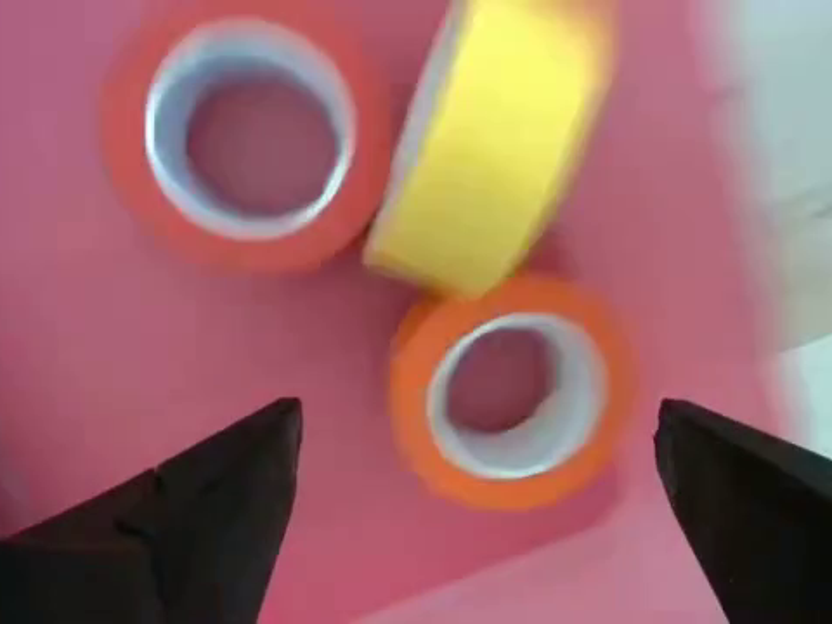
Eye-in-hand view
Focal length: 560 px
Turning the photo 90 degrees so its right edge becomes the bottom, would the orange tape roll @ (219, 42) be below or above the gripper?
Above.
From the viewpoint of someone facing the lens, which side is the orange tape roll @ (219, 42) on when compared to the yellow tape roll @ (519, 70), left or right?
Right.
